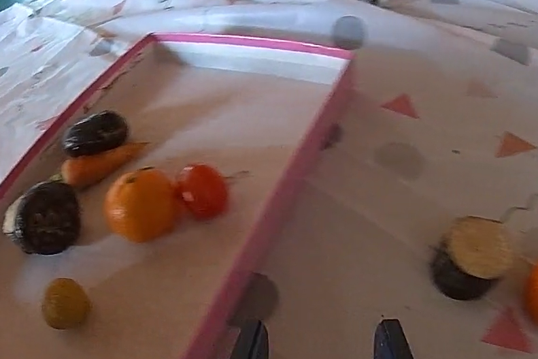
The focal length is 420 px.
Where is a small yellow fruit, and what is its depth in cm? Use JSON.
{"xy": [64, 302], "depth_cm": 17.8}
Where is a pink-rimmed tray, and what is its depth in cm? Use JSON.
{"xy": [288, 180], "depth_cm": 21.4}
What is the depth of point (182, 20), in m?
0.374
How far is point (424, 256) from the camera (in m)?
0.217
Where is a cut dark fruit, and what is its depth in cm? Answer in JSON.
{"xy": [471, 256], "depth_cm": 18.7}
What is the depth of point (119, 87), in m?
0.302
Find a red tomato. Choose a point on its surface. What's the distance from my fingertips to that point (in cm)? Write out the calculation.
Where the fingertips would meet: at (323, 334), depth ≈ 12.9 cm
Red tomato: at (202, 190), depth ≈ 21.3 cm
Forward = object depth - fingertip depth = 21.3 - 12.9 = 8.4 cm
Right of the fingertips ≈ -6.3 cm
Down from the fingertips ≈ -5.1 cm
Total distance = √(forward² + right² + down²) = √(8.4² + (-6.3)² + (-5.1)²) = 11.7 cm
